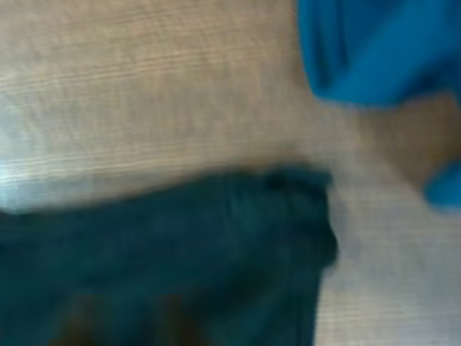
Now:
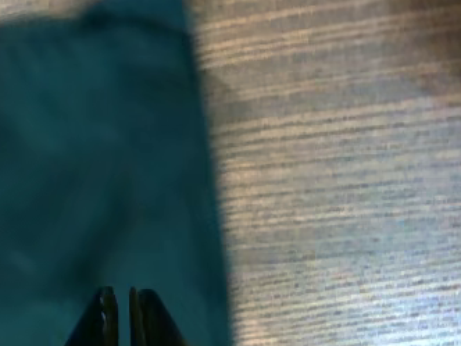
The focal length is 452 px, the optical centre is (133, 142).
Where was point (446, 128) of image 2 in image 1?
[396, 209]
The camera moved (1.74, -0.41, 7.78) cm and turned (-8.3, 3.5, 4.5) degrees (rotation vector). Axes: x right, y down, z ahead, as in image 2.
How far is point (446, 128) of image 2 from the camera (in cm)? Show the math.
Match in image 1: (396, 209)
Lens distortion: small
Corrected for the turn = (396, 209) rotated by (8.3, -3.5, -4.5) degrees = (360, 123)
Disparity in x = 360 − 446 = -86 px
Pixels from centre = 360 − 133 = 227 px
Depth = (focal length × move right − pixels from centre × move ahead) / disparity = (452 × 1.74 − 227 × 7.78) / (-86) = (786.48 − 1766.06) / (-86) = -979.58 / (-86) = 11.4 cm
